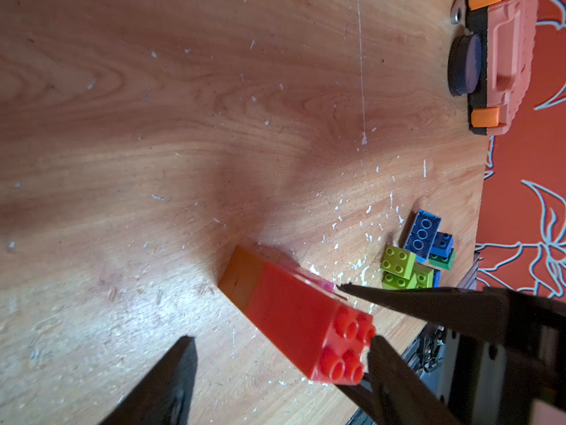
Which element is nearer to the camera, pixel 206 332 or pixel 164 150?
pixel 164 150

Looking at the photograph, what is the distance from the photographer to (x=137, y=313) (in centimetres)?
14.8

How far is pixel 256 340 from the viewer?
214mm

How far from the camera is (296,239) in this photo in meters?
0.224

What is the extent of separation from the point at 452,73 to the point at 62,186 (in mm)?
480

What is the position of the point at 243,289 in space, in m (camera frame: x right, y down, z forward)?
(-0.025, 0.046, 0.165)

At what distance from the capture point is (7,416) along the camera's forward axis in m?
0.118

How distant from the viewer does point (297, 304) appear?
13.9 cm

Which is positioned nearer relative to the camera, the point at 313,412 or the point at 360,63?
the point at 360,63

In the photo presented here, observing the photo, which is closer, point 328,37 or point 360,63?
point 328,37

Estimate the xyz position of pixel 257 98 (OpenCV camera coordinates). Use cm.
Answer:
(-1.8, -7.3, 17.4)

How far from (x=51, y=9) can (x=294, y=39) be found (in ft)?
0.461

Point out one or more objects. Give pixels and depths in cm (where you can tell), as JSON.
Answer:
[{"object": "red lego tower", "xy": [290, 319]}, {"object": "brown brick", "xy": [241, 273], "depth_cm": 17.1}]

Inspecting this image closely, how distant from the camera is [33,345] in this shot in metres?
0.119

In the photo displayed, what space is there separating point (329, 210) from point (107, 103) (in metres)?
0.187

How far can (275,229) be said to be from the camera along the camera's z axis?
0.206 metres

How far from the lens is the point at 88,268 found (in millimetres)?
128

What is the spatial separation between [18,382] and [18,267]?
5.1 cm
